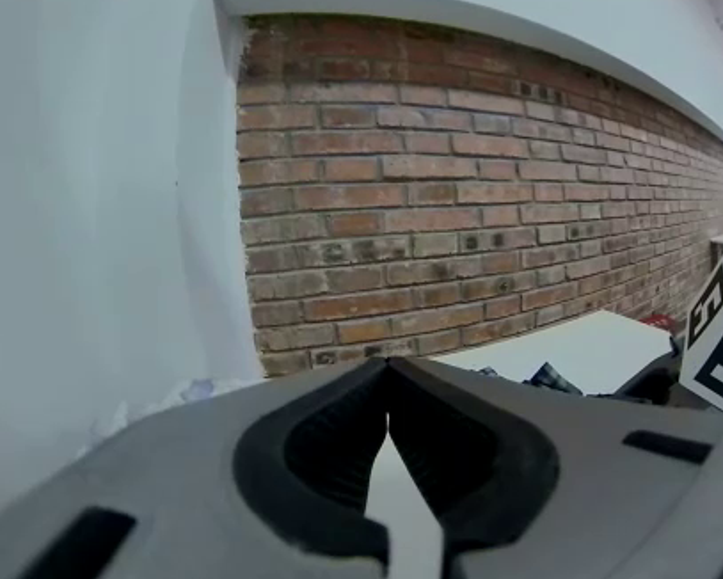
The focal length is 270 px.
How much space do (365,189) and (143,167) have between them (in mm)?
399

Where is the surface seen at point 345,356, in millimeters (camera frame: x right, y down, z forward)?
(-37, 152, 617)

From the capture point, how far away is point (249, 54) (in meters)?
0.418

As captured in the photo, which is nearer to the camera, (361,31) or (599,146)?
(361,31)

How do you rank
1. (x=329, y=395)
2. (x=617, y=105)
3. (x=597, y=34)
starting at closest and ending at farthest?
(x=329, y=395), (x=597, y=34), (x=617, y=105)

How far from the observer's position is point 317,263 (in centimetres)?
55.6

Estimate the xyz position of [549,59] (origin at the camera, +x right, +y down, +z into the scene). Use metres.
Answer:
(0.563, -0.659, 0.492)

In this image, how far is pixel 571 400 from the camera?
0.224ft

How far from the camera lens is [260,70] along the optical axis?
1.421 ft

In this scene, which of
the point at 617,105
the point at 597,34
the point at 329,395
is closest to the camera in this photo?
the point at 329,395

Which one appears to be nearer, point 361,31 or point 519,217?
point 361,31

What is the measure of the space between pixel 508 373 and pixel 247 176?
57.7cm

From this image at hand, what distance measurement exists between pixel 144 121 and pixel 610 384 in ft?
2.202

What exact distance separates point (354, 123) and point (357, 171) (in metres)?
0.107

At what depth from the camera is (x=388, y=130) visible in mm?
505

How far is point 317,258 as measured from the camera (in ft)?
1.815

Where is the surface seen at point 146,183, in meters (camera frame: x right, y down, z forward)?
(-0.251, -0.108, 0.249)

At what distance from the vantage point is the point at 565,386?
0.710 ft

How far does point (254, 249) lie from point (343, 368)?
0.486 m

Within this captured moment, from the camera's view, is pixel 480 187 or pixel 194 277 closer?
pixel 194 277

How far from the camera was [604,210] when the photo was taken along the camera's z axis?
64.1cm

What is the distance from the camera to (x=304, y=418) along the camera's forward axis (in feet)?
0.243

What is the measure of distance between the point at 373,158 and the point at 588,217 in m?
0.687
